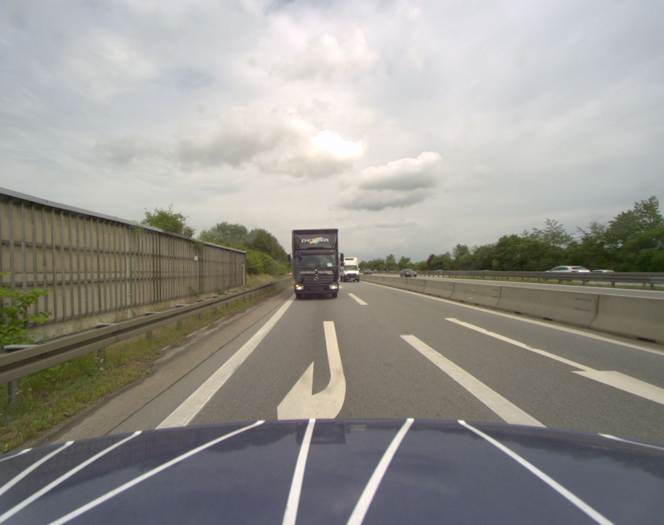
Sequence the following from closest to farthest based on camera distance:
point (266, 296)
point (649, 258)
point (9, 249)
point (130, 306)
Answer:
point (9, 249)
point (130, 306)
point (266, 296)
point (649, 258)

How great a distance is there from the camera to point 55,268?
5697 mm

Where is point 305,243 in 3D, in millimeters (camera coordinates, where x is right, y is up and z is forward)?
(-1503, 996, 15152)

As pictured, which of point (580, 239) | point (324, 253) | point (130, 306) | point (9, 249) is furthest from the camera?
point (580, 239)

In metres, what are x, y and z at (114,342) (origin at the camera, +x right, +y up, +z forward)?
(-3.41, -1.25, 4.25)

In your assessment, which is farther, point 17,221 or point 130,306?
point 130,306

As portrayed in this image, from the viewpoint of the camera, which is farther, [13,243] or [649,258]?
[649,258]

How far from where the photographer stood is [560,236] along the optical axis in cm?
6594

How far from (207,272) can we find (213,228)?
3292 cm

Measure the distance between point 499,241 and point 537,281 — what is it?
6448 cm

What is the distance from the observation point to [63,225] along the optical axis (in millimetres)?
5925

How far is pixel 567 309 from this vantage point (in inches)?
308

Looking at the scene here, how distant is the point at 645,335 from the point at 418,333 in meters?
4.13

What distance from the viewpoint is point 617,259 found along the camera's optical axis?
49258 millimetres

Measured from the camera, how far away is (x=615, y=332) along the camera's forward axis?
6500mm

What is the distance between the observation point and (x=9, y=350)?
4.74 meters

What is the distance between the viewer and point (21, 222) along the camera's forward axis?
200 inches

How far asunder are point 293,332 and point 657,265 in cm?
5339

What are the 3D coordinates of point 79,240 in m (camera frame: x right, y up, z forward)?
(-5.89, 0.50, 6.34)

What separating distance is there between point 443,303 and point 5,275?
13.7 m

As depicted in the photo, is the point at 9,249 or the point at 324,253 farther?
the point at 324,253

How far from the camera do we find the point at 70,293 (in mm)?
6068

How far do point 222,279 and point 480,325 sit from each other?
13.1m
